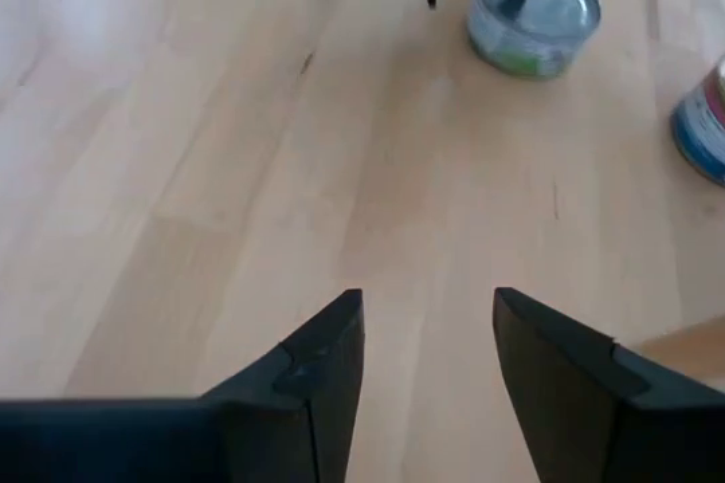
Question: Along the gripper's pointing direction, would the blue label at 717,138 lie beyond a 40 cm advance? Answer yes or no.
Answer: no

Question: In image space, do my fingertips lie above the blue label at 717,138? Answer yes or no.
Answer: no

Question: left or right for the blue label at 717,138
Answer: right

